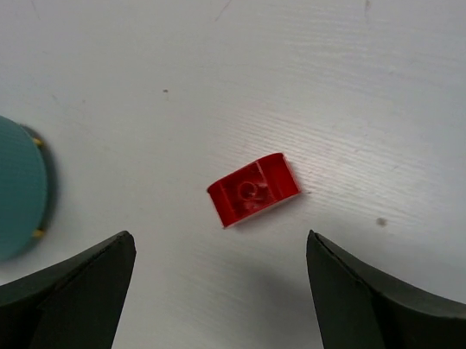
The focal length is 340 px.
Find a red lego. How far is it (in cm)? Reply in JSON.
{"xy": [264, 182], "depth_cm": 23.0}
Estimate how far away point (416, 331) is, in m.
0.062
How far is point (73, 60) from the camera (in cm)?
32.7
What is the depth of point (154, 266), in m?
0.297
